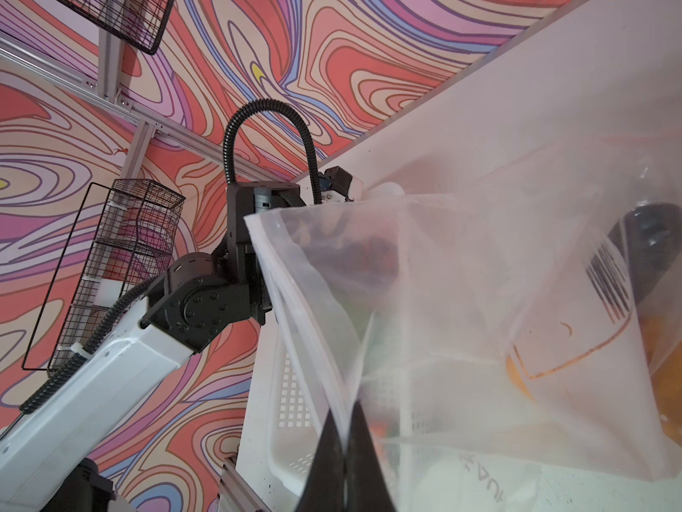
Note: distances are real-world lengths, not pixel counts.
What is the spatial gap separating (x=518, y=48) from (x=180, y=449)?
97.8 cm

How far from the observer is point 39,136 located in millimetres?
596

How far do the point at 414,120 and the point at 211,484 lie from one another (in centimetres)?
90.0

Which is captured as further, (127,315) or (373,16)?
(373,16)

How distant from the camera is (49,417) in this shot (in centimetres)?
23.0

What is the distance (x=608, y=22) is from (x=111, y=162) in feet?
2.953

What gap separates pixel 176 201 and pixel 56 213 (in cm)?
22.7

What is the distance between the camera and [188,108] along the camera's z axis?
692 millimetres

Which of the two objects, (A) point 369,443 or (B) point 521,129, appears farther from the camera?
(B) point 521,129

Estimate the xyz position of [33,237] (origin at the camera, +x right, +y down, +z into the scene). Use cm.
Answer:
(-60.2, -3.4, 57.2)

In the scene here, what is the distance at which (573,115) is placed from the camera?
31.9cm

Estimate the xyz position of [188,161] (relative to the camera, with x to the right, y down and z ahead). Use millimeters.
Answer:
(-407, -235, 774)

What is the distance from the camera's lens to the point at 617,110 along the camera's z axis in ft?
0.946

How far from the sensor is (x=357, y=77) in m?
0.540

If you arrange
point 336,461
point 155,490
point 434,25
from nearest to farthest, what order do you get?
point 336,461
point 434,25
point 155,490

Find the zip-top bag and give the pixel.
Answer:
(461, 288)

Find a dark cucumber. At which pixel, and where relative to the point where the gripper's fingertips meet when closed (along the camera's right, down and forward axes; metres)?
(652, 248), offset (0.259, -0.056, 0.138)

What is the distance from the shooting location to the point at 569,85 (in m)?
0.332

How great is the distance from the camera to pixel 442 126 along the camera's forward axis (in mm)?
468
